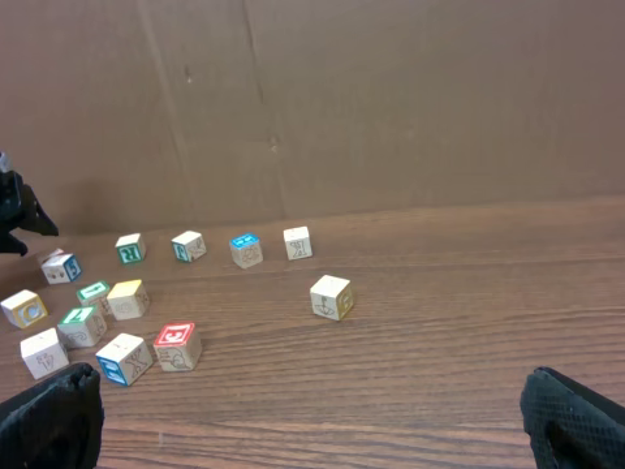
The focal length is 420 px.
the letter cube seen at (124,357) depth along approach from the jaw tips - 21.0 cm.
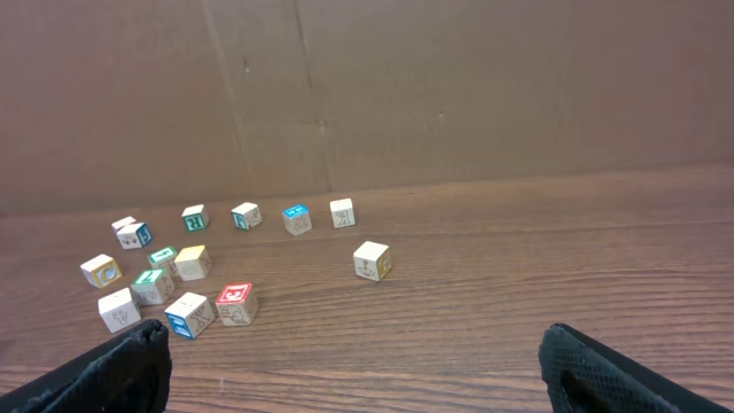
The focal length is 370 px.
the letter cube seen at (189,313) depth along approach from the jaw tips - 21.0 cm.
